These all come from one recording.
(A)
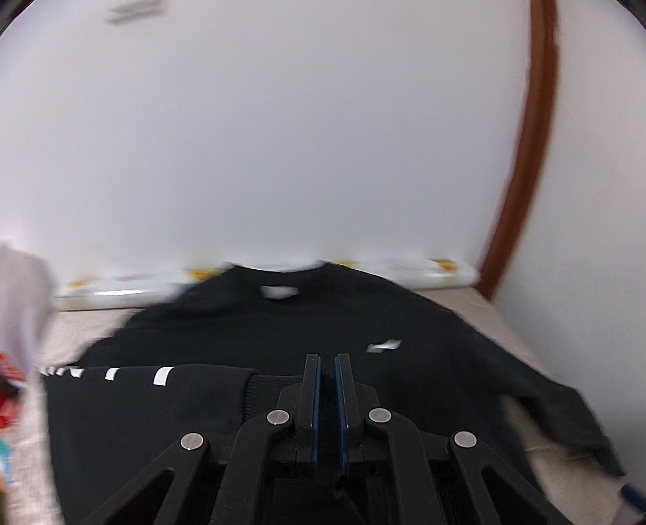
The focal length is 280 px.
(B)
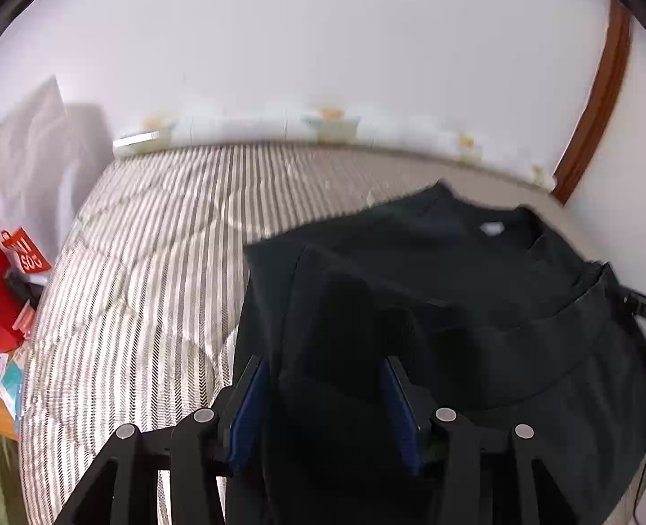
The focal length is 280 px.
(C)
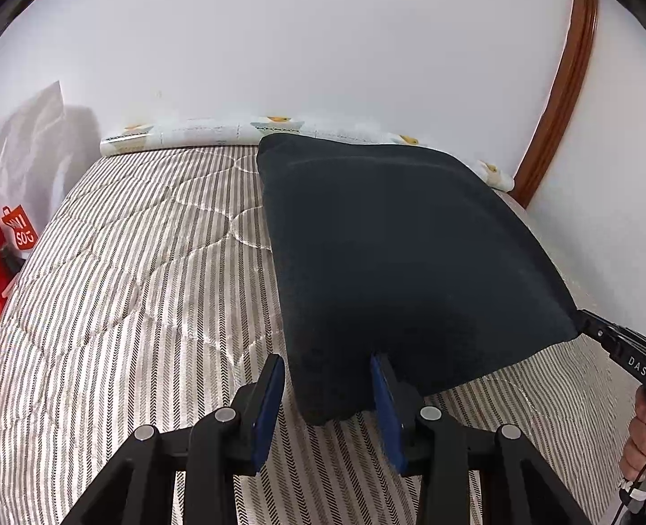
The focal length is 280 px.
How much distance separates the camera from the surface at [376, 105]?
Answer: Looks like 0.457 m.
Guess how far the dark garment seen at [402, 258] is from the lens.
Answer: Maybe 0.175 m.
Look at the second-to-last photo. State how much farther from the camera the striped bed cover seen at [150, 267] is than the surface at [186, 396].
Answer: That's about 0.057 m.
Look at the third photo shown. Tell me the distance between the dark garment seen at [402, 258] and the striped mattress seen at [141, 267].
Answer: They're about 0.209 m apart.
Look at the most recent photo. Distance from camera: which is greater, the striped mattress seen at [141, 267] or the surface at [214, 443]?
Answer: Farther: the striped mattress seen at [141, 267]
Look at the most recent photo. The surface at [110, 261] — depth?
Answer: It's 0.200 m away.
